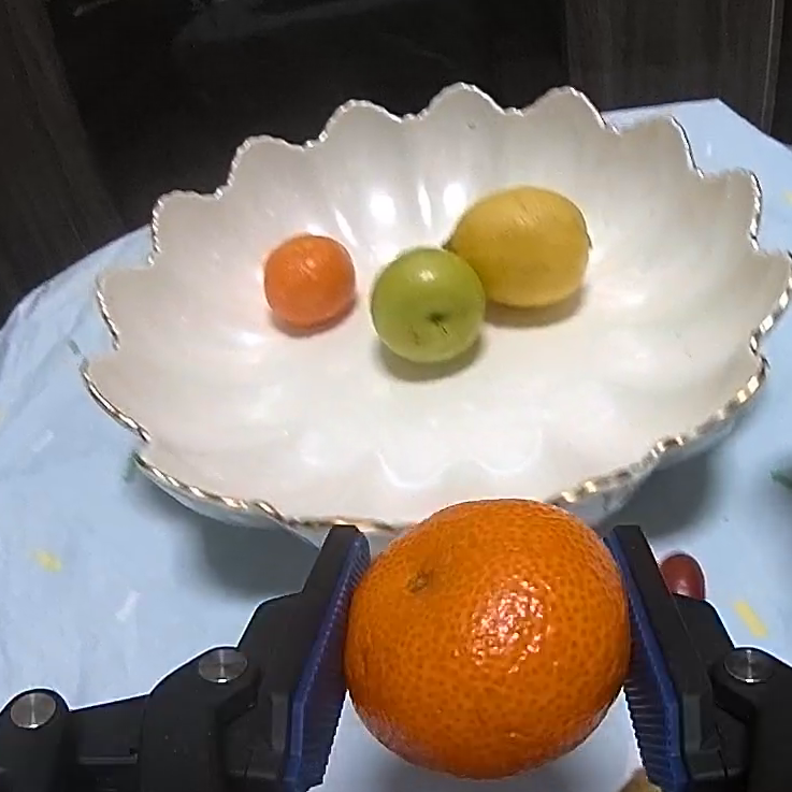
Splitting the photo down the middle, which half would be wrong to throw away if the small dark red fruit at (x=685, y=562) is needed, left or right? Answer: right
Viewed from the camera, which direction does the large orange at (x=488, y=630) move if it trades places with the smaller orange at (x=308, y=271): right or left? Answer: left
Turn the picture a full 360 degrees. Is the smaller orange at (x=308, y=271) now to the left or right of the large orange at (x=488, y=630)? Answer: left
If an editor dragged the two together until they overlapped, respecting occlusion by depth, which of the small dark red fruit at (x=685, y=562) or the large orange at (x=488, y=630) would stay fully visible? Answer: the large orange
Which thirds line could the small dark red fruit at (x=685, y=562) reach without crossing the centre of the frame: left or right? Answer: right
If the robot collected items in top-down order as shown in the photo, which of the large orange at (x=488, y=630) or the smaller orange at (x=308, y=271) would be collected earlier? Answer: the smaller orange
